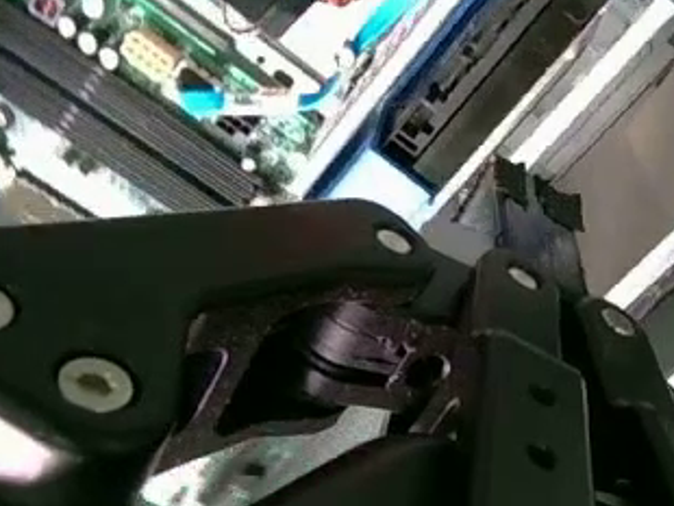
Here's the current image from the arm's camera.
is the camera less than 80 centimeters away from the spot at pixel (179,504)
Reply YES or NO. YES
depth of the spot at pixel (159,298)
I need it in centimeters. Looks like 8.6 centimeters.
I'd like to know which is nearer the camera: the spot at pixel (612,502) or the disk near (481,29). It looks like the spot at pixel (612,502) is nearer.
